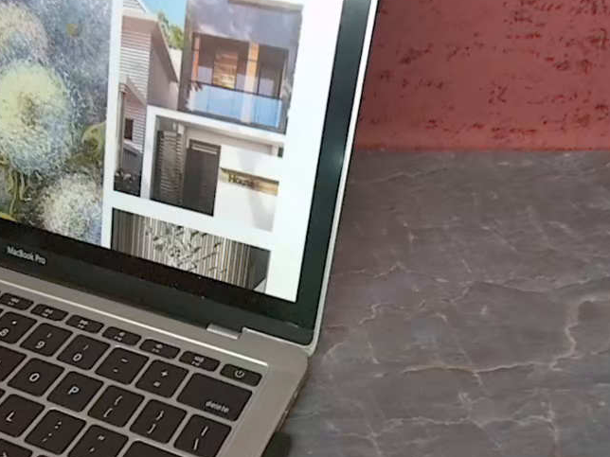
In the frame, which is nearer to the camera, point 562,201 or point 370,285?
point 370,285

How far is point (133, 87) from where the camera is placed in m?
0.283

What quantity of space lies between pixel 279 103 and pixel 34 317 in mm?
140

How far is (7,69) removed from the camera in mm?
302

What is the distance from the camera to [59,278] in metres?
0.305

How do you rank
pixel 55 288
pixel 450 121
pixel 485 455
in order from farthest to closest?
pixel 450 121 > pixel 55 288 > pixel 485 455

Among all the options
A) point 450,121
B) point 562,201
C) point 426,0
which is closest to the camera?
point 562,201

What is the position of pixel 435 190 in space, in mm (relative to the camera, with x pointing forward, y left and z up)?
(392, -78, 19)

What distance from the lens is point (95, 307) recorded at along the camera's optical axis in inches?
11.43

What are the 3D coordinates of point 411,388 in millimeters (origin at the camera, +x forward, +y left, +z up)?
(264, -45, -64)

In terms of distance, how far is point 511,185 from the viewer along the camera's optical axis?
0.397 meters

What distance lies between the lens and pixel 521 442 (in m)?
0.242

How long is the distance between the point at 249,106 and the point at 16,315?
0.136 m

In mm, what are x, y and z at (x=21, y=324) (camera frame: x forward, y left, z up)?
(280, 125, -40)

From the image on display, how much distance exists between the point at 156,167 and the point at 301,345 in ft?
0.311

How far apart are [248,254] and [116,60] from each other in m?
0.093

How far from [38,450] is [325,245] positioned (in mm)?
132

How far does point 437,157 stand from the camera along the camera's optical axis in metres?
0.425

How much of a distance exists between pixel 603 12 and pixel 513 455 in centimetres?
30.1

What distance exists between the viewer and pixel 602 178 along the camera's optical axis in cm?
40.3

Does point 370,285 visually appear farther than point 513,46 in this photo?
No

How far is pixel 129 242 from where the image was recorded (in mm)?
293

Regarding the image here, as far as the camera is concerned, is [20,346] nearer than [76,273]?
Yes
